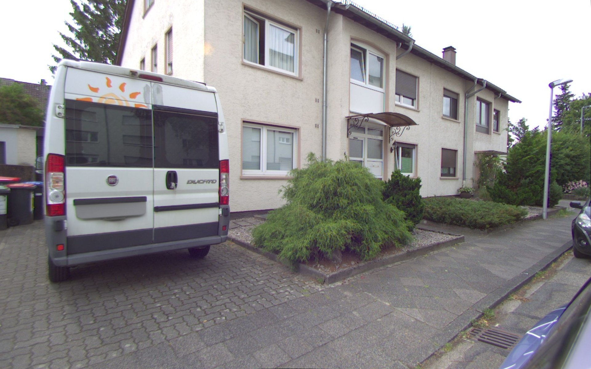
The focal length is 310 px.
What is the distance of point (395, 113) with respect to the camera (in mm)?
9429

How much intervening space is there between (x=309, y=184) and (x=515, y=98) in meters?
21.0

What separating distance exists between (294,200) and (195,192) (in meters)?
1.76

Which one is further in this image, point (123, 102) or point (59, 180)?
point (123, 102)

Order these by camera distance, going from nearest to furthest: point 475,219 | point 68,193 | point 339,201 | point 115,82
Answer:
point 68,193 → point 115,82 → point 339,201 → point 475,219

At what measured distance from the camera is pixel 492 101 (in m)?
17.1

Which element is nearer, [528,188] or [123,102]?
[123,102]

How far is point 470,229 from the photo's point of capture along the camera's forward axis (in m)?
7.71

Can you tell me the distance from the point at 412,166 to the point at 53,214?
1270 cm

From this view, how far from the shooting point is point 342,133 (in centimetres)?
893

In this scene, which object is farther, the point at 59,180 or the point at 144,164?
the point at 144,164

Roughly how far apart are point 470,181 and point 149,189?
1630cm

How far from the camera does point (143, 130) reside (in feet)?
11.8

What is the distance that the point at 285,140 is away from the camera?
8768 mm

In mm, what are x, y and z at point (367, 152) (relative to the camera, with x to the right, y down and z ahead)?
(2448, -888, 9893)

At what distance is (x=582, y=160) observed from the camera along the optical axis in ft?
65.8

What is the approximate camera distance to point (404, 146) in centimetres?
1451

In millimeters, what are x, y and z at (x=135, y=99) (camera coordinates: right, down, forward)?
(-1817, -912, 3562)

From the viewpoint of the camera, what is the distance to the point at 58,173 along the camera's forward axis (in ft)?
10.3

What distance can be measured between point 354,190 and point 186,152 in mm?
2471

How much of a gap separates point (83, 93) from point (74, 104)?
0.68 ft

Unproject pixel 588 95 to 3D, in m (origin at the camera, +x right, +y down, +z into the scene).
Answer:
(35.80, -9.95, 36.85)

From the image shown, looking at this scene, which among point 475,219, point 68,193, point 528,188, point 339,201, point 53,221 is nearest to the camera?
point 53,221
